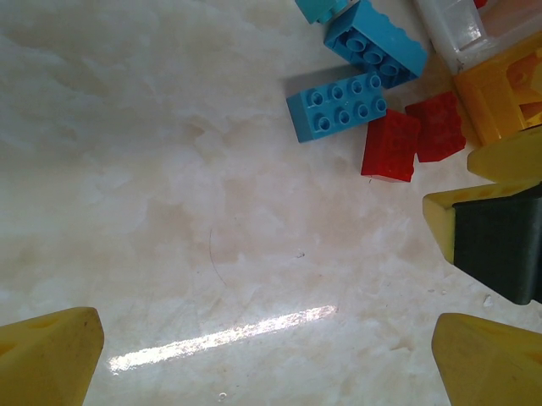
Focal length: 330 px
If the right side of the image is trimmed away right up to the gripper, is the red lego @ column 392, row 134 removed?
Yes
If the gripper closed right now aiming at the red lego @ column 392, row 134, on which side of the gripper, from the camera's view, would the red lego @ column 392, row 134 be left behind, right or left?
Right
